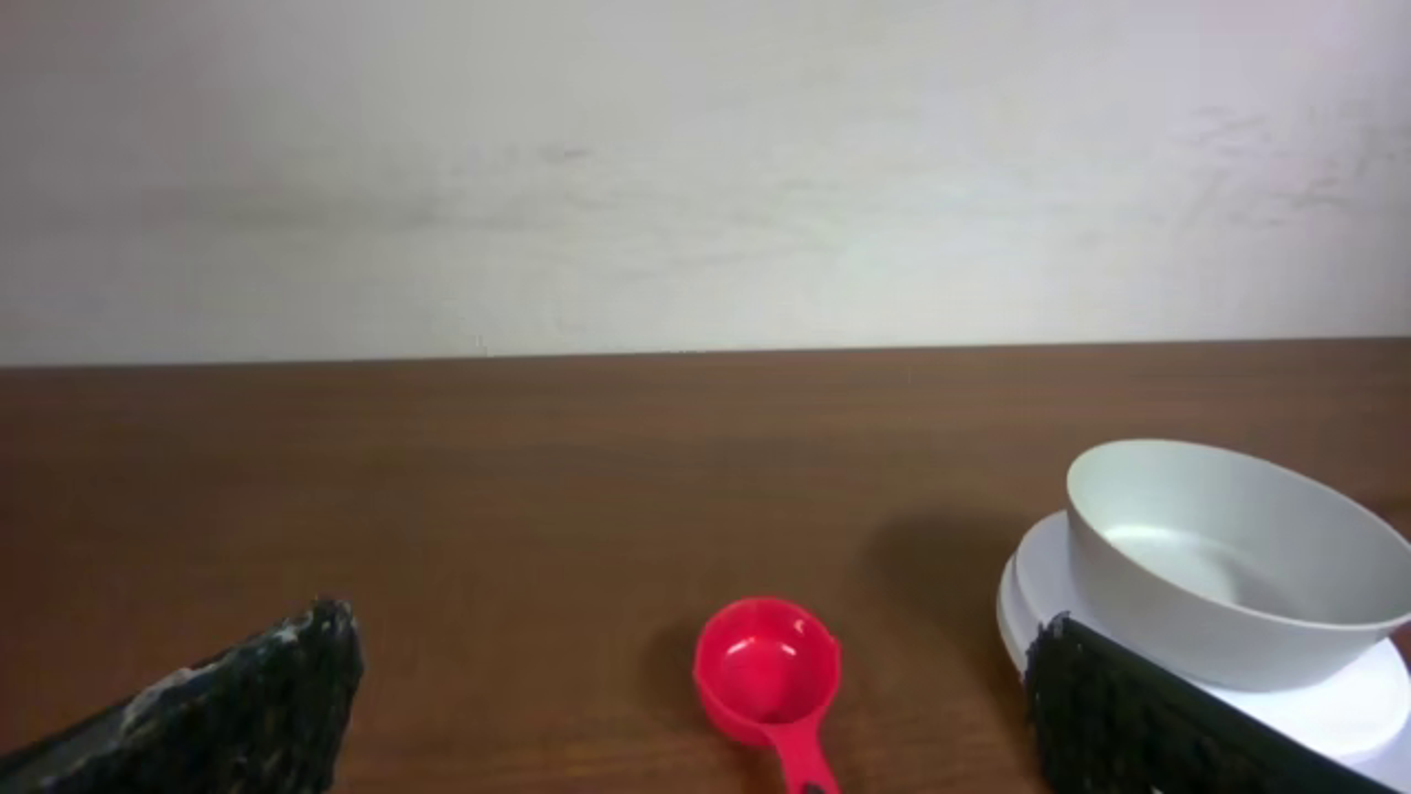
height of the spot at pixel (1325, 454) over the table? approx. 0.0 inches
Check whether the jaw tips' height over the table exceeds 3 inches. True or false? true
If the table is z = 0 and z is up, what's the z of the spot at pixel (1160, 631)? approx. 2.4 inches
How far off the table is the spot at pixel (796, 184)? approx. 5.6 inches
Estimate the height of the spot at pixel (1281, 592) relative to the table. approx. 1.7 inches
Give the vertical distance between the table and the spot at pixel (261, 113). approx. 7.6 inches
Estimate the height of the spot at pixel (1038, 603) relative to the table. approx. 1.5 inches
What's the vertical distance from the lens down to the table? approx. 10.1 inches
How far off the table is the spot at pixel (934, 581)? approx. 0.0 inches
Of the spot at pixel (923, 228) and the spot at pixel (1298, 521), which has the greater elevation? the spot at pixel (923, 228)
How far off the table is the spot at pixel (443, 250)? approx. 3.5 inches
